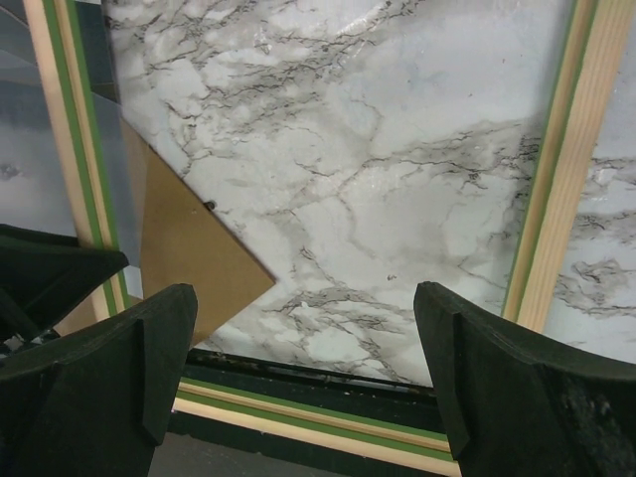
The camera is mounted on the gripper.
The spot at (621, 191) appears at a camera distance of 0.23 m.
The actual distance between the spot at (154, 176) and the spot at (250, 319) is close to 0.15 m.
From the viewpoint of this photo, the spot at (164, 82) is 0.29 m away.
